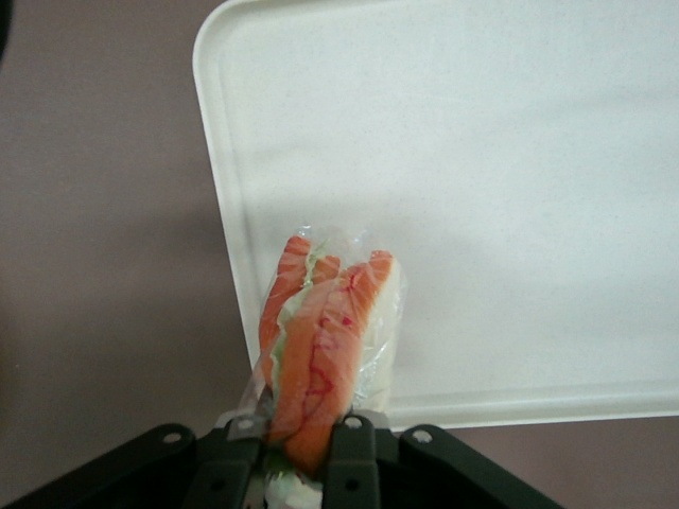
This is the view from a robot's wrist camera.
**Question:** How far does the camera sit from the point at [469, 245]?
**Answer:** 0.248 m

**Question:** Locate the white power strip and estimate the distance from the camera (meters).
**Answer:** not visible

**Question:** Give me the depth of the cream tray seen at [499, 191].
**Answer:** 0.239 m

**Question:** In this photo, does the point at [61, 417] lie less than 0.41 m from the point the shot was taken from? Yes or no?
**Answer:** yes

